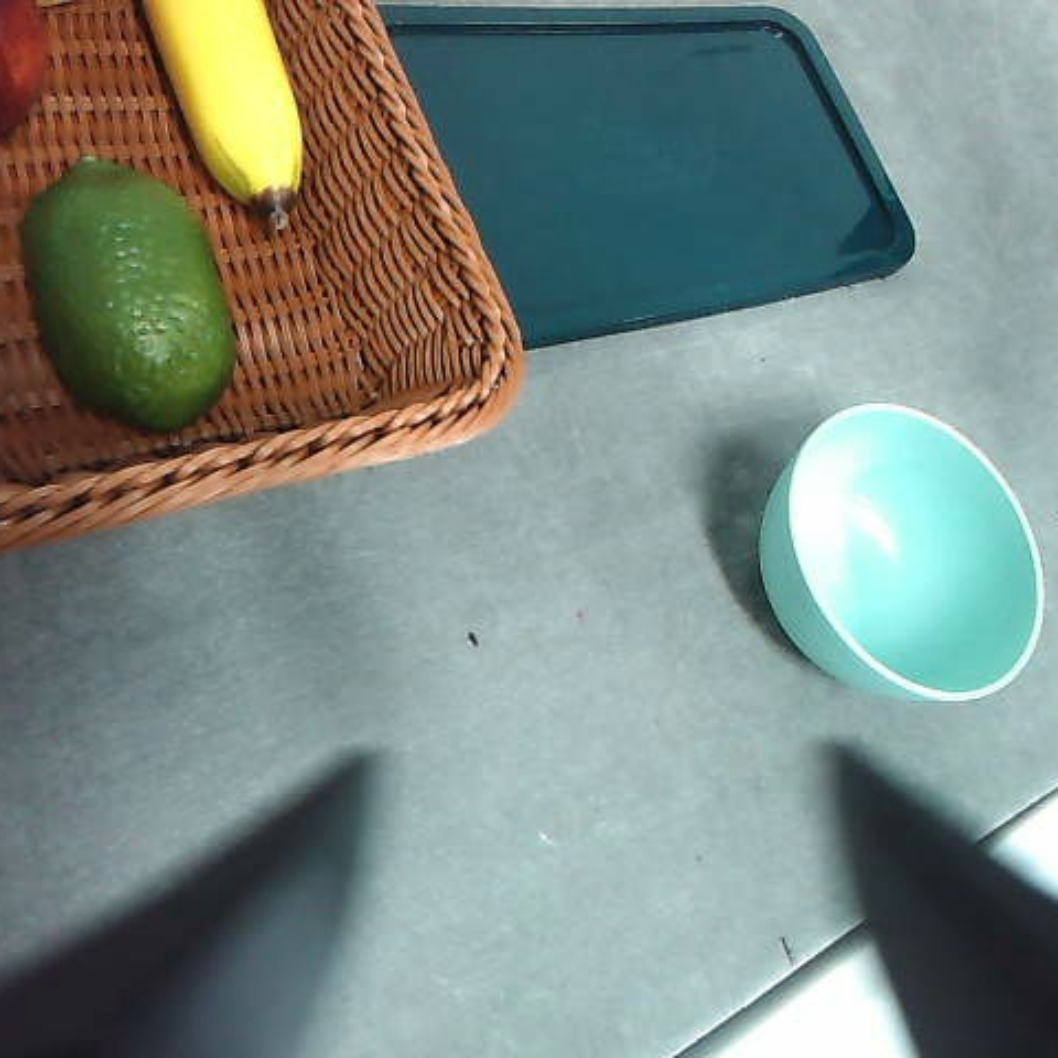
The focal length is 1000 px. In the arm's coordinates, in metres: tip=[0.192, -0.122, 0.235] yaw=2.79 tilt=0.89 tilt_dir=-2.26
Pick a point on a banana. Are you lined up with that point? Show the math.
Banana: pixel (228, 93)
Going straight down, the gripper lands at: (337, 932)
Offset right in the image ≈ -0.076 m
Offset up in the image ≈ 0.253 m
Image right, in the arm's axes = (cos(yaw), sin(yaw)) = (cos(2.79), sin(2.79)) = (-0.939, 0.344)
Image up, in the arm's axes = (-sin(yaw), cos(yaw)) = (-0.344, -0.939)
Move = offset right × image right + offset up × image up = -0.076 × (-0.939, 0.344) + 0.253 × (-0.344, -0.939) = (-0.016, -0.264) m
Goal = tip + move = (0.192, -0.122) + (-0.016, -0.264) = (0.176, -0.386) m
Length of the move = √((-0.016)² + (-0.264)²) = 0.264 m
Lined up (within 0.02 m)? 0.264 ≥ 0.02, so no
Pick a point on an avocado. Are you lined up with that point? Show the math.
Avocado: pixel (128, 294)
Going straight down, the gripper lands at: (337, 932)
Offset right in the image ≈ -0.087 m
Offset up in the image ≈ 0.160 m
Image right, in the arm's axes = (cos(yaw), sin(yaw)) = (cos(2.79), sin(2.79)) = (-0.939, 0.344)
Image up, in the arm's axes = (-sin(yaw), cos(yaw)) = (-0.344, -0.939)
Move = offset right × image right + offset up × image up = -0.087 × (-0.939, 0.344) + 0.160 × (-0.344, -0.939) = (0.027, -0.180) m
Goal = tip + move = (0.192, -0.122) + (0.027, -0.180) = (0.219, -0.302) m
Length of the move = √(0.027² + (-0.180)²) = 0.182 m
Lined up (within 0.02 m)? 0.182 ≥ 0.02, so no
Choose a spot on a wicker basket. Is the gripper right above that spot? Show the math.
Wicker basket: pixel (415, 422)
Going straight down, the gripper lands at: (337, 932)
Offset right in the image ≈ -0.003 m
Offset up in the image ≈ 0.142 m
Image right, in the arm's axes = (cos(yaw), sin(yaw)) = (cos(2.79), sin(2.79)) = (-0.939, 0.344)
Image up, in the arm's axes = (-sin(yaw), cos(yaw)) = (-0.344, -0.939)
Move = offset right × image right + offset up × image up = -0.003 × (-0.939, 0.344) + 0.142 × (-0.344, -0.939) = (-0.046, -0.134) m
Goal = tip + move = (0.192, -0.122) + (-0.046, -0.134) = (0.146, -0.256) m
Length of the move = √((-0.046)² + (-0.134)²) = 0.142 m
Lined up (within 0.02 m)? 0.142 ≥ 0.02, so no
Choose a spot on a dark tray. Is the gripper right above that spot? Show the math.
Dark tray: pixel (644, 166)
Going straight down, the gripper lands at: (337, 932)
Offset right in the image ≈ 0.099 m
Offset up in the image ≈ 0.337 m
Image right, in the arm's axes = (cos(yaw), sin(yaw)) = (cos(2.79), sin(2.79)) = (-0.939, 0.344)
Image up, in the arm's axes = (-sin(yaw), cos(yaw)) = (-0.344, -0.939)
Move = offset right × image right + offset up × image up = 0.099 × (-0.939, 0.344) + 0.337 × (-0.344, -0.939) = (-0.209, -0.282) m
Goal = tip + move = (0.192, -0.122) + (-0.209, -0.282) = (-0.017, -0.404) m
Length of the move = √((-0.209)² + (-0.282)²) = 0.351 m
Lined up (within 0.02 m)? 0.351 ≥ 0.02, so no
